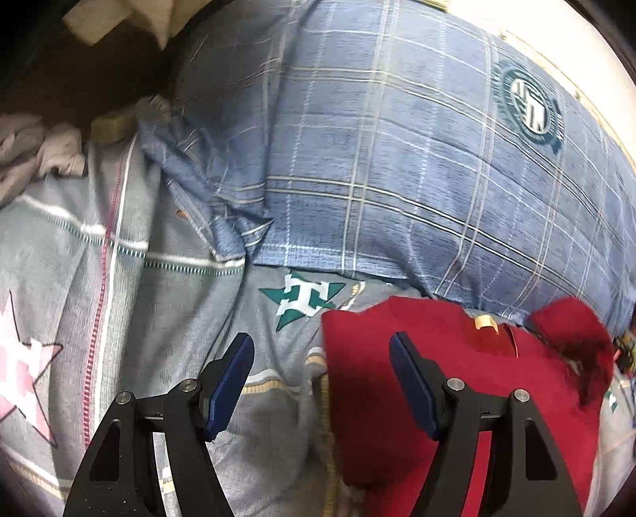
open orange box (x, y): not in this picture
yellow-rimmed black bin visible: no
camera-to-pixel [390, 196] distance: 0.252 m
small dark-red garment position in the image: [371, 384]
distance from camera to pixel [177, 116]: 0.238 m
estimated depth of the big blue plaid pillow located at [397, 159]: 0.240 m
